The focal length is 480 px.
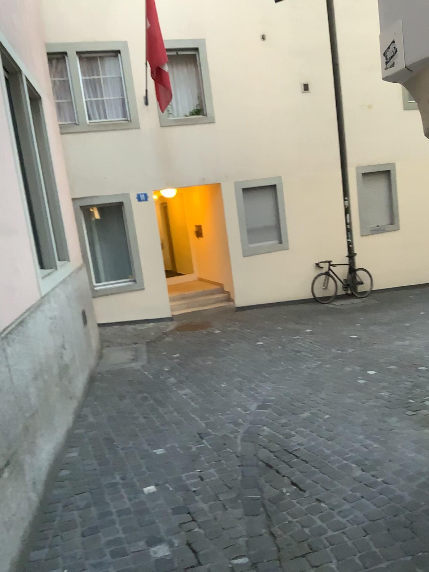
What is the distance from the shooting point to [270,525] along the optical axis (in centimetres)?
257

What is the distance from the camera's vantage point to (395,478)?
2811 millimetres

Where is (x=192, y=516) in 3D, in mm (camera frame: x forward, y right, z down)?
(2738, -122, 1356)

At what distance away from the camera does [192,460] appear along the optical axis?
135 inches

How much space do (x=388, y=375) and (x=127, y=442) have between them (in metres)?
2.67

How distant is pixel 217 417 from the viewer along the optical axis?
4207 mm

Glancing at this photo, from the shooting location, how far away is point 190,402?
468 centimetres

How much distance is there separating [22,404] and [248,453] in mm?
1592

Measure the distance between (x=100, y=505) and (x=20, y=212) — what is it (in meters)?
2.25

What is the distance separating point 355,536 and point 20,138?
459 cm

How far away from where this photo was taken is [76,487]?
3.16 meters

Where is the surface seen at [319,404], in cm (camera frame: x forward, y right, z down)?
(425, 94, 111)

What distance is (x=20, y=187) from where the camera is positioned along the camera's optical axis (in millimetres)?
3988

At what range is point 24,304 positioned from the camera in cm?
340

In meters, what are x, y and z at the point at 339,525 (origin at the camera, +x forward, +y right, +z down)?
(2.46, 0.65, 1.26)

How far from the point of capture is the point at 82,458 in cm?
361
